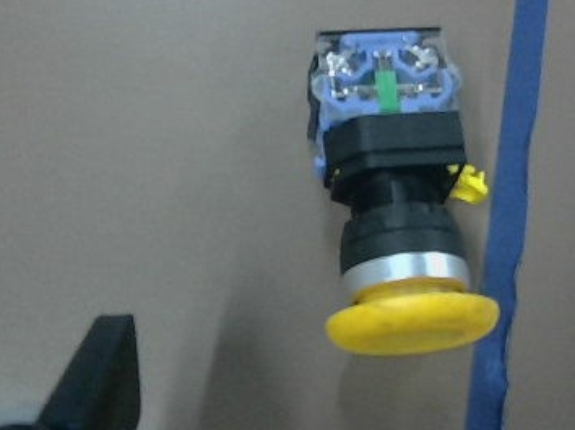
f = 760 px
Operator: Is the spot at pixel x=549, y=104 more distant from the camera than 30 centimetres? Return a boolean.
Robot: False
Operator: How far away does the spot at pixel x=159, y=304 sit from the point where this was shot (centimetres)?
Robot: 19.6 centimetres
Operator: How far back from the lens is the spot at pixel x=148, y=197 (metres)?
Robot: 0.205 metres
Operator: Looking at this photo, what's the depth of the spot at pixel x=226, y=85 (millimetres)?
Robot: 216 millimetres
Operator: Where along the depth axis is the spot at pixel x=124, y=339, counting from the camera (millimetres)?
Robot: 141 millimetres
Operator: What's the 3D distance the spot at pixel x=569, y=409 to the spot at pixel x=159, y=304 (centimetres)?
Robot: 10.5 centimetres
